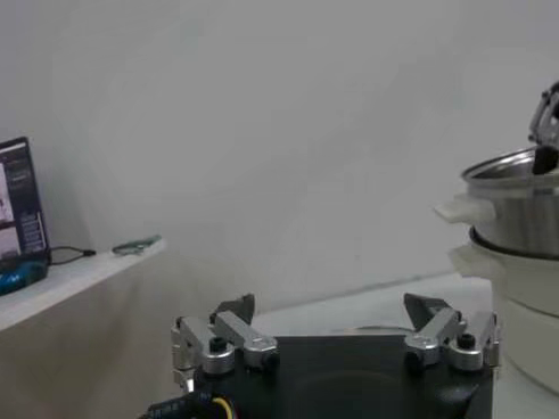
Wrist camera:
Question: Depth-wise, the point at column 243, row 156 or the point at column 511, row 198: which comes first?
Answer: point at column 511, row 198

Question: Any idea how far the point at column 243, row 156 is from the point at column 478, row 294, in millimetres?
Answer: 503

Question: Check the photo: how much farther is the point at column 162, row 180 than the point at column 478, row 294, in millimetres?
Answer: 225

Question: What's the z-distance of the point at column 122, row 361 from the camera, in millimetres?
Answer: 895

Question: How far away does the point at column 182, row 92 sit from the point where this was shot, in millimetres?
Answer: 776

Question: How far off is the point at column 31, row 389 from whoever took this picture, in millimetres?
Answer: 959

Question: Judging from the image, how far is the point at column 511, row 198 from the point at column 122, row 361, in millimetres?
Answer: 890

